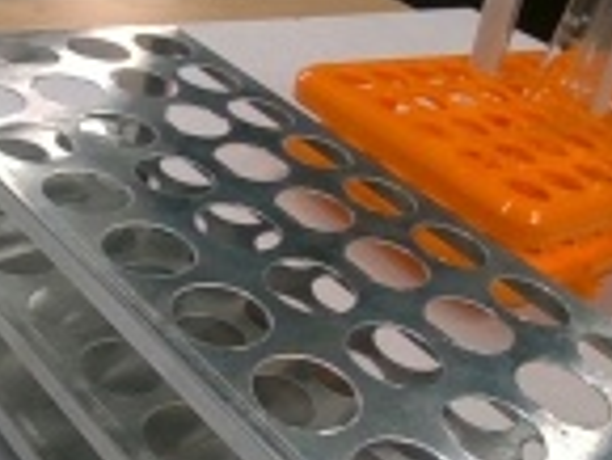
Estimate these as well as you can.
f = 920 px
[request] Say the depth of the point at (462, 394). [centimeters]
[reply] Roughly 16.6 cm
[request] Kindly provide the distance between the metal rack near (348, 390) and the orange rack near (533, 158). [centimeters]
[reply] Roughly 21.9 cm
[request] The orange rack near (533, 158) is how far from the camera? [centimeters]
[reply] Roughly 35.5 cm
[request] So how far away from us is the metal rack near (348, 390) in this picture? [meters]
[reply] Roughly 0.157 m
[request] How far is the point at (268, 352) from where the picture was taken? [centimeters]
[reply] Roughly 16.0 cm
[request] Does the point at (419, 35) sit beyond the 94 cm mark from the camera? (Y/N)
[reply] N
